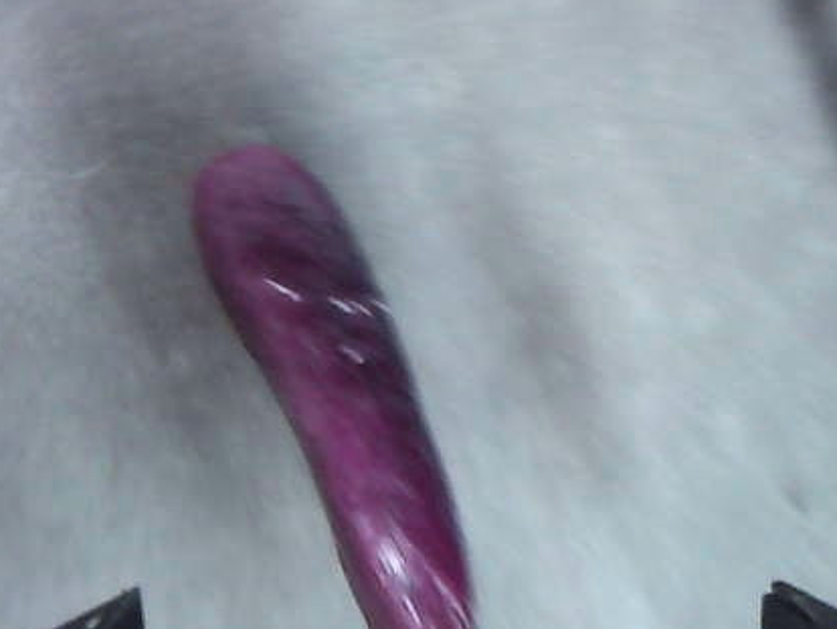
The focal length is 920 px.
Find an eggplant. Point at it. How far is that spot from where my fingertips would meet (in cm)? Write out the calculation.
Where the fingertips would meet: at (455, 617), depth ~ 13.3 cm
Eggplant: at (300, 294), depth ~ 22.3 cm
Forward = object depth - fingertip depth = 22.3 - 13.3 = 9.0 cm
Right of the fingertips ~ -3.8 cm
Down from the fingertips ~ -6.0 cm
Straight-line distance = sqrt(forward**2 + right**2 + down**2) = sqrt(9.0**2 + (-3.8)**2 + (-6.0)**2) = 11.5 cm
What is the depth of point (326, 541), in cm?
25.2
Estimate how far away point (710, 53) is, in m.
0.301
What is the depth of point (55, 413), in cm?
24.2
